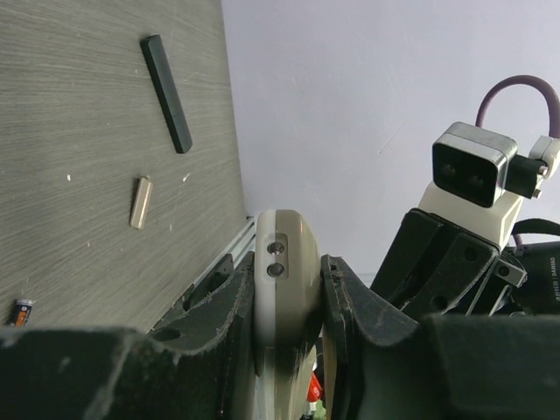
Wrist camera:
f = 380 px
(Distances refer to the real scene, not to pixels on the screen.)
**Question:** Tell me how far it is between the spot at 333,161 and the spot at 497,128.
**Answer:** 35.5 cm.

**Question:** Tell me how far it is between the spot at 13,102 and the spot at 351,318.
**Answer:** 30.7 cm.

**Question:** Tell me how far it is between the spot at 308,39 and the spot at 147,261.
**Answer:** 57.2 cm.

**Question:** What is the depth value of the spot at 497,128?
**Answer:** 77.3 cm.

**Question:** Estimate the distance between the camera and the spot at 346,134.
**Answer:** 82.0 cm.

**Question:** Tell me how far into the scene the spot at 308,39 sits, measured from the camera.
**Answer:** 78.0 cm.

